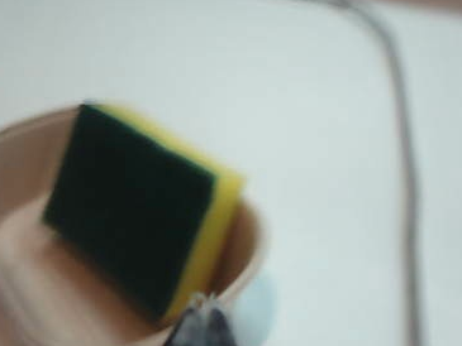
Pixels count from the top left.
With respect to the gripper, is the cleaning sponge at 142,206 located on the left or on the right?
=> left
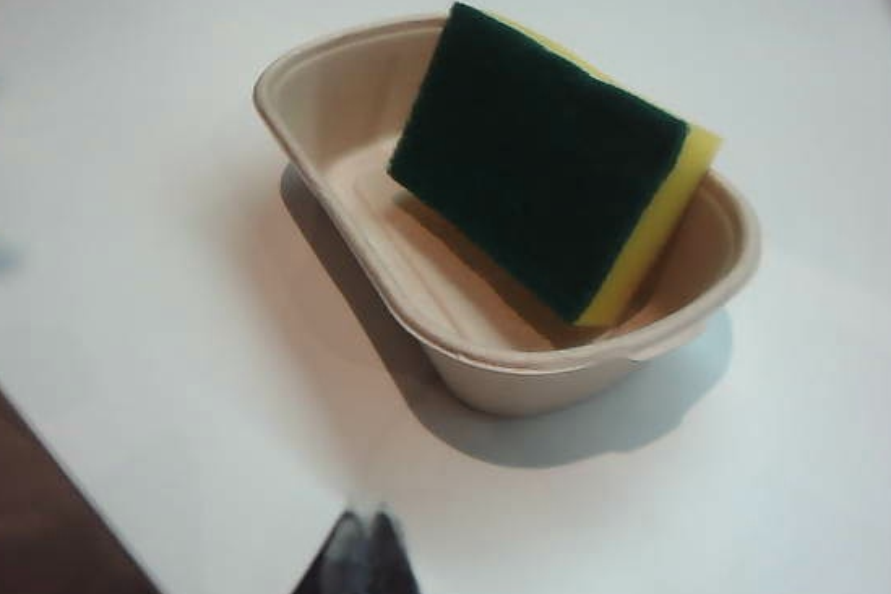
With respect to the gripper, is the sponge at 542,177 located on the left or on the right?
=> right
